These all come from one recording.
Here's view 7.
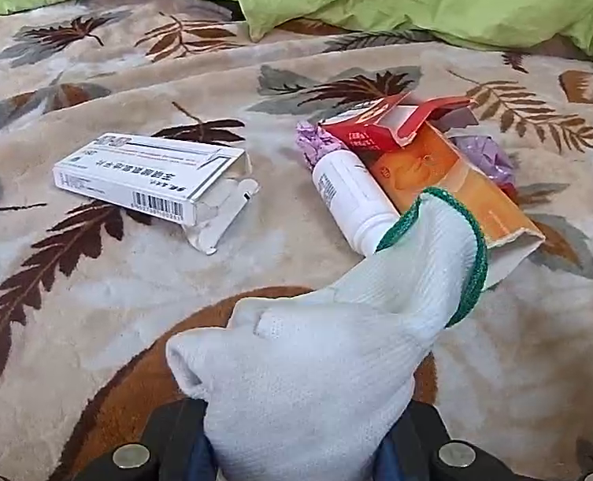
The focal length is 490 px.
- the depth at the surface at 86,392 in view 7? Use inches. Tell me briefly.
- Its depth is about 6.7 inches.
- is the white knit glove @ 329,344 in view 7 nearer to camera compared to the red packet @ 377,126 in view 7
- Yes
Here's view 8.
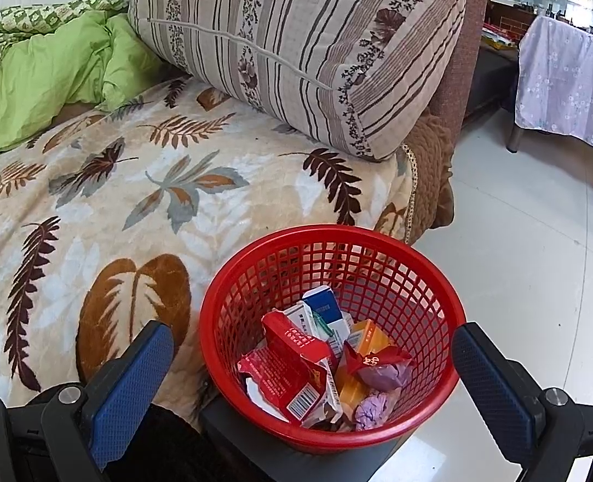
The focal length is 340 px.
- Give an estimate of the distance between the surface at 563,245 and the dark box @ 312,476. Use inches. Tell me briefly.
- ~45.9 inches
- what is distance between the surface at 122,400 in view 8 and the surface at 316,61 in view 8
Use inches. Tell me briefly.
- My estimate is 15.9 inches.
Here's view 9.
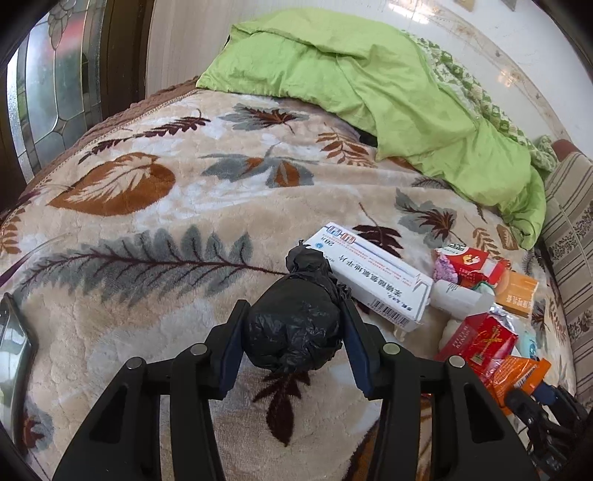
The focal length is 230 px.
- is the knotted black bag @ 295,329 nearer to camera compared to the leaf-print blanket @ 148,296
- Yes
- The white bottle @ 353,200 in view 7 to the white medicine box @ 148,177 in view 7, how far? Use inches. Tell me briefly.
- About 4.2 inches apart.
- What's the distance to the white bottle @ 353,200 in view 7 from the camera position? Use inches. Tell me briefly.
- It's roughly 9.8 inches from the lens.
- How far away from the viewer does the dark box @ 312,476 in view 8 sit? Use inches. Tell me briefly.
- Roughly 11.7 inches from the viewpoint.
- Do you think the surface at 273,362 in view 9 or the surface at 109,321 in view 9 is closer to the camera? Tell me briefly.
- The surface at 273,362 in view 9 is nearer the lens.
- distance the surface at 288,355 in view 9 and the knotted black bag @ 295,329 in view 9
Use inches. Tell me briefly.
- approx 0.4 inches
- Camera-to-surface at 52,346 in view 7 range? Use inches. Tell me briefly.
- Its depth is about 7.3 inches.
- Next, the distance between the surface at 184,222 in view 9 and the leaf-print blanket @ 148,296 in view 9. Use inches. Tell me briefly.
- About 2.7 inches apart.
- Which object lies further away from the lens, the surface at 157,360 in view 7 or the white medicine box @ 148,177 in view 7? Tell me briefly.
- The white medicine box @ 148,177 in view 7 is further away.
